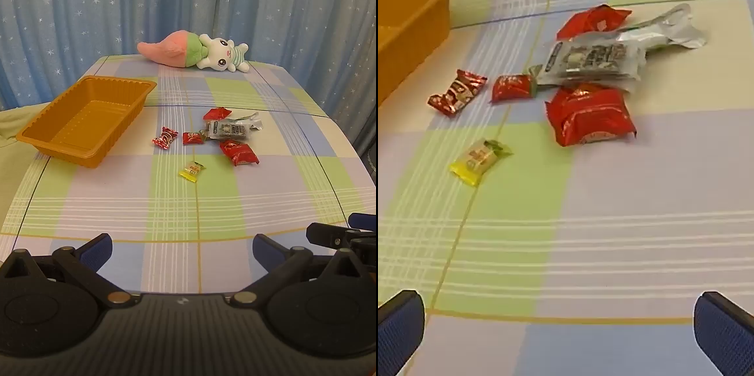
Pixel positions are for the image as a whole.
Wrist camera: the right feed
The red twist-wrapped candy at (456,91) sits 44.5 centimetres from the camera.
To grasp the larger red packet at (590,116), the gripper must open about 6.0 centimetres.
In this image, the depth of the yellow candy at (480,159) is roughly 38.3 centimetres.
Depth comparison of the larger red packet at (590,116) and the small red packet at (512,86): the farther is the small red packet.
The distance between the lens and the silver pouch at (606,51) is 39.4 centimetres.
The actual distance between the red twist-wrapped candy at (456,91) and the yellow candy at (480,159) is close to 9.7 centimetres.
